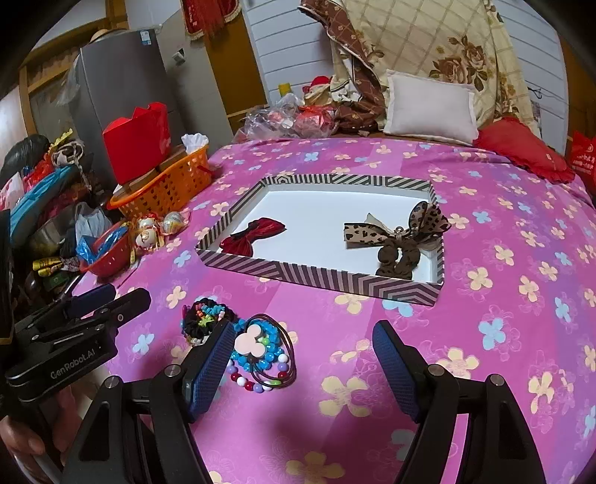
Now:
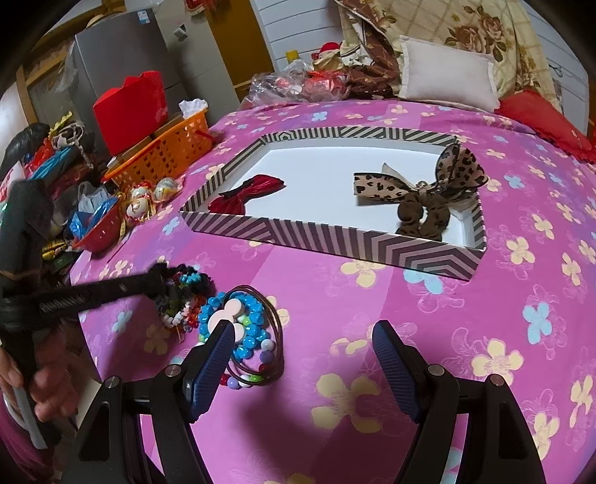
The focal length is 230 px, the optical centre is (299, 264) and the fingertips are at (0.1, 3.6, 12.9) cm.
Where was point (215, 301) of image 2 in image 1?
[237, 327]
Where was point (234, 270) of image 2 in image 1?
[250, 302]
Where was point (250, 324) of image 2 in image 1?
[269, 343]
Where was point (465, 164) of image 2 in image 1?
[432, 216]
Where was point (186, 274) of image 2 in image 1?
[209, 306]
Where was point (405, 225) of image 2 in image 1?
[383, 266]
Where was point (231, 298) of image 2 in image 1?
[251, 324]
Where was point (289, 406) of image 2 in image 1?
[302, 402]
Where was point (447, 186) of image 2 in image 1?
[418, 232]
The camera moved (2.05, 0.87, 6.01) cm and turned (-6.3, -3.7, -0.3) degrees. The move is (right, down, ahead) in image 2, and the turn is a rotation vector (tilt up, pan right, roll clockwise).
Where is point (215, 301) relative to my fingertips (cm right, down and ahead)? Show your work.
In image 1: (237, 327)
Lens distortion: small
Without the rotation = (237, 327) rotated by (6.3, 3.7, 0.3) degrees = (254, 299)
Parallax in x = 254 − 215 = 39 px
Pixels from centre = 254 − 299 = -45 px
Depth = (focal length × move right − pixels from centre × move ahead) / parallax = (230 × 2.05 − (-45) × 6.01) / 39 = (471.5 − (-270.45)) / 39 = 741.95 / 39 = 19.0 cm
Right of the camera ≈ -7.4 cm
Down from the camera ≈ 3.3 cm
From the fingertips = (right, down, depth) − fingertips = (-7.4, 3.3, 19.0) − (0.1, 3.6, 12.9) = (-7.5, -0.3, 6.1) cm
Is that point where the fingertips would close? no
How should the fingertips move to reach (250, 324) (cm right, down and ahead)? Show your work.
In image 1: (269, 343)
Lens distortion: small
Without the rotation = (269, 343) rotated by (6.3, 3.7, 0.3) degrees = (284, 315)
Parallax in x = 284 − 250 = 34 px
Pixels from centre = 284 − 299 = -15 px
Depth = (focal length × move right − pixels from centre × move ahead) / parallax = (230 × 2.05 − (-15) × 6.01) / 34 = (471.5 − (-90.15)) / 34 = 561.65 / 34 = 16.5 cm
Right of the camera ≈ -3.7 cm
Down from the camera ≈ 4.5 cm
From the fingertips = (right, down, depth) − fingertips = (-3.7, 4.5, 16.5) − (0.1, 3.6, 12.9) = (-3.8, 0.9, 3.6) cm
Is that point where the fingertips would close? no
